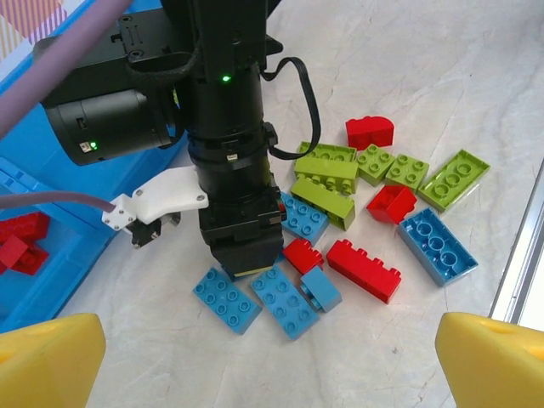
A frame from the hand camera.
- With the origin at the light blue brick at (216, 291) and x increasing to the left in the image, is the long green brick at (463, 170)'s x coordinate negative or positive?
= negative
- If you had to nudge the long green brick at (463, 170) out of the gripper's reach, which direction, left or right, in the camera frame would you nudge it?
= right
